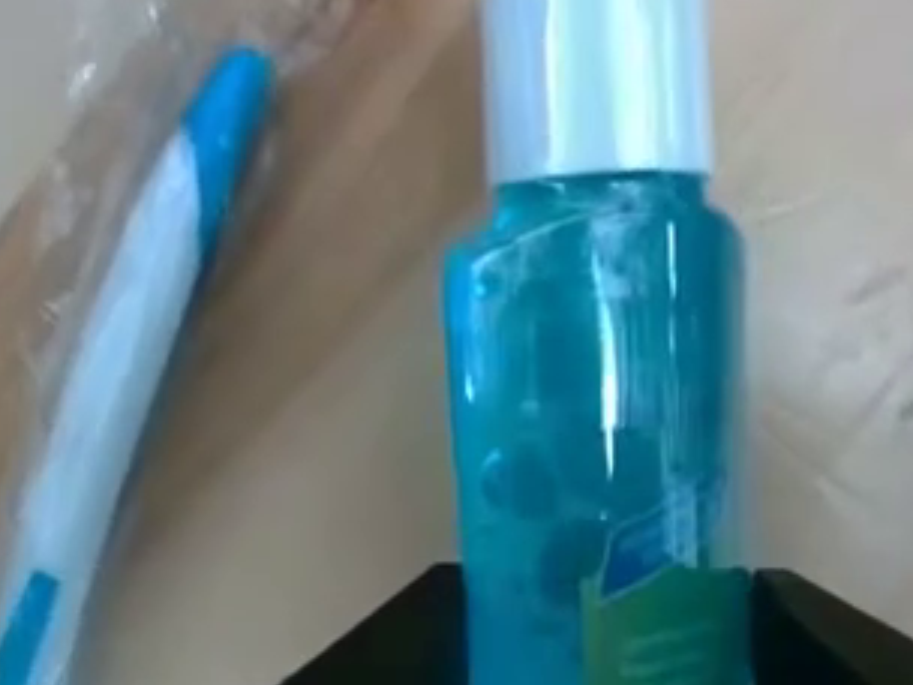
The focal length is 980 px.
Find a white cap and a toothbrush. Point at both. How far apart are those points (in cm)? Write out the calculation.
White cap: at (593, 16), depth ≈ 8.7 cm
Toothbrush: at (67, 509), depth ≈ 10.6 cm
Difference in the image plane ≈ 7.2 cm
Depth difference = 10.6 - 8.7 = 1.9 cm
Straight-line distance = √(difference in the image plane² + depth difference²) = √(7.2² + 1.9²) = 7.4 cm
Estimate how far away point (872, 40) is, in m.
0.109
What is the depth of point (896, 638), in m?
0.086
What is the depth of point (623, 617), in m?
0.092
